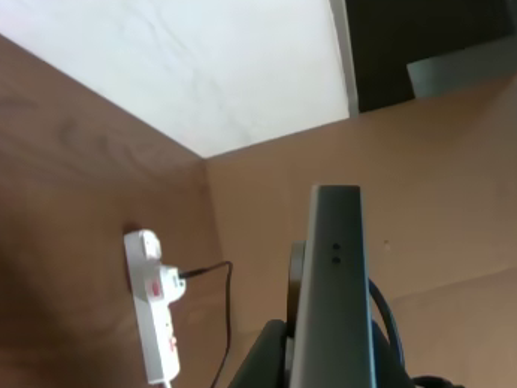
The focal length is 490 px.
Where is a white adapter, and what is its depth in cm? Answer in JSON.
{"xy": [157, 284], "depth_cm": 64.3}
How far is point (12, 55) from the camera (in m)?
0.538
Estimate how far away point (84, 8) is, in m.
0.520
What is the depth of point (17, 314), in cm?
44.4
